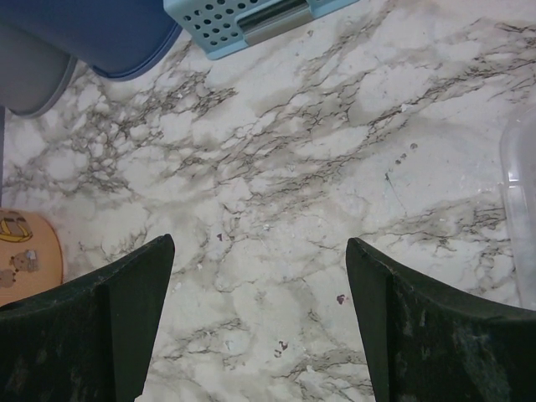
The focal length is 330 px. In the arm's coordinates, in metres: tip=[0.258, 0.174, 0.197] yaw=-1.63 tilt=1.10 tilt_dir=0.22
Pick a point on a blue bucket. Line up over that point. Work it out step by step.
Blue bucket: at (121, 37)
Going straight down, the gripper lands at: (359, 249)
Gap right in the image ≈ -0.260 m
Gap up in the image ≈ 0.268 m
Image right, in the arm's axes = (cos(yaw), sin(yaw)) = (cos(-1.63), sin(-1.63)) = (-0.059, -0.998)
Image up, in the arm's axes = (-sin(yaw), cos(yaw)) = (0.998, -0.059)
Move = gap right · image right + gap up · image up = -0.260 · (-0.059, -0.998) + 0.268 · (0.998, -0.059) = (0.283, 0.244) m
Goal = tip + move = (0.258, 0.174) + (0.283, 0.244) = (0.541, 0.418) m
Length of the move = √(0.283² + 0.244²) = 0.374 m
Lined up before moving (within 0.02 m)? 0.374 ≥ 0.02, so no
